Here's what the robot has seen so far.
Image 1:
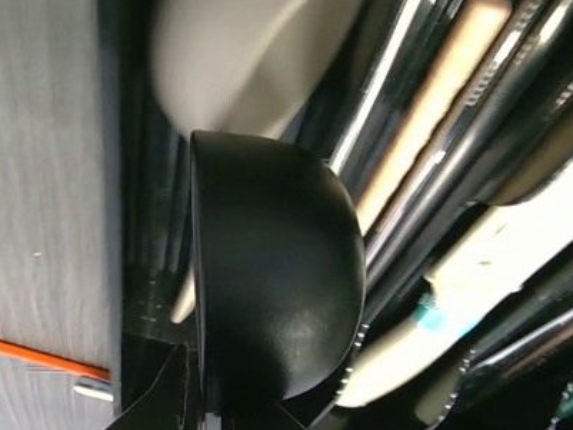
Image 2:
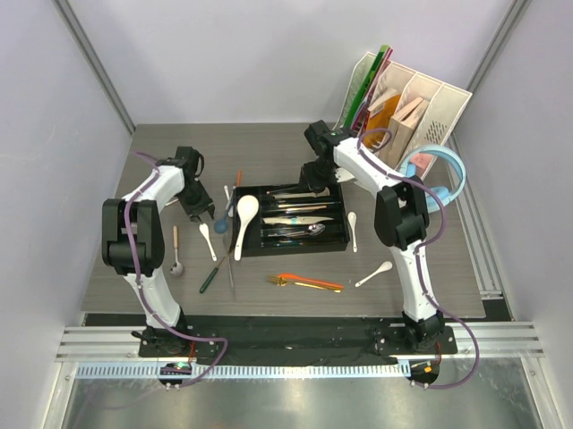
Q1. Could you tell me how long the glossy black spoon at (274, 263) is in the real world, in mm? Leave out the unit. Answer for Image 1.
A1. 46

